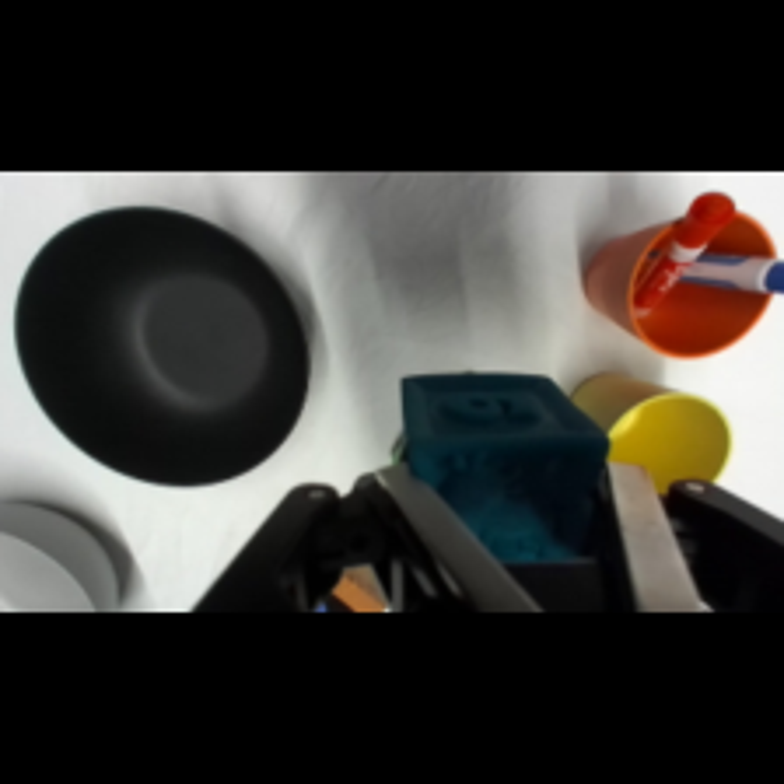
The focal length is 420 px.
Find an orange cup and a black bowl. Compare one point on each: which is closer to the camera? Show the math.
Orange cup: at (691, 323), depth ≈ 26.1 cm
Black bowl: at (155, 341), depth ≈ 31.5 cm
Depths: 26.1 < 31.5
Answer: orange cup
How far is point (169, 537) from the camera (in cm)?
36.5
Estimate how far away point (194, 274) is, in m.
0.301
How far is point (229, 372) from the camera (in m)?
0.323
